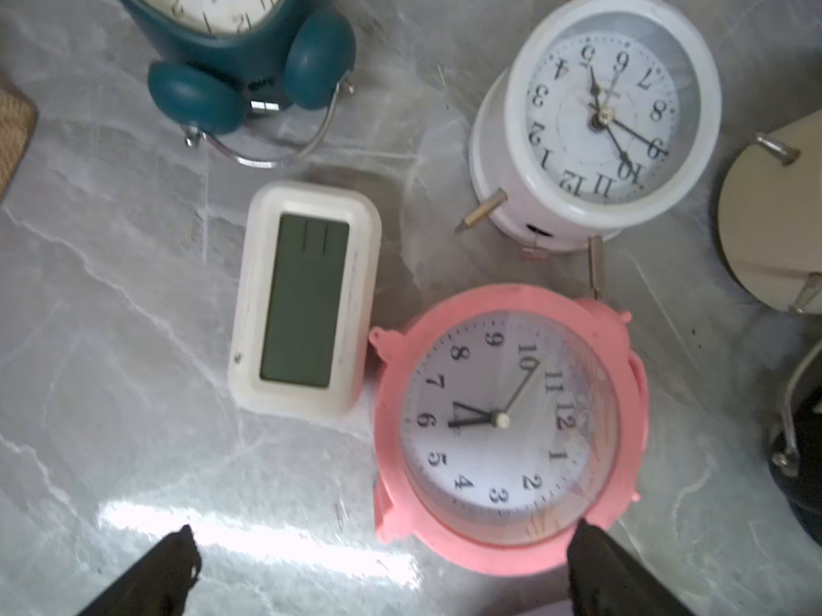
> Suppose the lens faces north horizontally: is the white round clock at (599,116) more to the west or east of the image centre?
east
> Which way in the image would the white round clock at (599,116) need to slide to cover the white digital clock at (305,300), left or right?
left
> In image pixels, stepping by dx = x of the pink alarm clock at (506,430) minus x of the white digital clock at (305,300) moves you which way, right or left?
right
